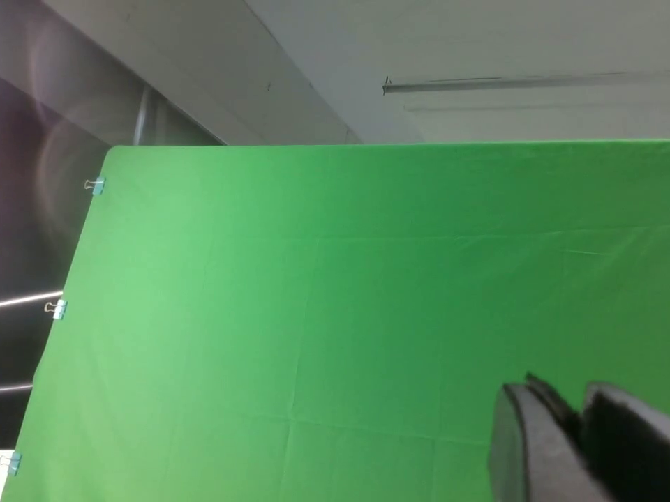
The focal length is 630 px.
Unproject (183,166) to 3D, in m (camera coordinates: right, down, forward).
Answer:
(-0.229, -0.128, 0.961)

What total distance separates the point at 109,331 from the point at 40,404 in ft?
0.454

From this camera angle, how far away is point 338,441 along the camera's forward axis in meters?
0.696

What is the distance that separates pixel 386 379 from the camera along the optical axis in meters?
0.703

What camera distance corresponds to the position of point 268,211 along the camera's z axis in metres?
0.862

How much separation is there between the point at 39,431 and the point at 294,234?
44.3cm

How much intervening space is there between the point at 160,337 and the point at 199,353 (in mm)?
72

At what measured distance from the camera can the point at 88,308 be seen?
919mm

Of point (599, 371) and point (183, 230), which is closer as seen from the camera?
point (599, 371)

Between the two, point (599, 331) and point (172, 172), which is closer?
point (599, 331)

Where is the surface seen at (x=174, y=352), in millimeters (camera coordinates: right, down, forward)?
(-211, 134, 832)

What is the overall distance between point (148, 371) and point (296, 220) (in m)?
0.281

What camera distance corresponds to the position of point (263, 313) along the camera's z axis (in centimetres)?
80.1

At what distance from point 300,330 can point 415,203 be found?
0.686 ft

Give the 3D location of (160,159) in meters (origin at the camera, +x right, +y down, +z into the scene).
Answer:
(-0.273, -0.143, 0.990)

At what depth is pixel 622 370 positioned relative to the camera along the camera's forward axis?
0.616 m

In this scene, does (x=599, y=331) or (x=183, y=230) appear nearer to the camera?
(x=599, y=331)

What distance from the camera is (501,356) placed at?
0.665m

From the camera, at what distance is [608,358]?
625mm

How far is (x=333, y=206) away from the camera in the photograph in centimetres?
82.2

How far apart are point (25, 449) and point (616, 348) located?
75.6 centimetres
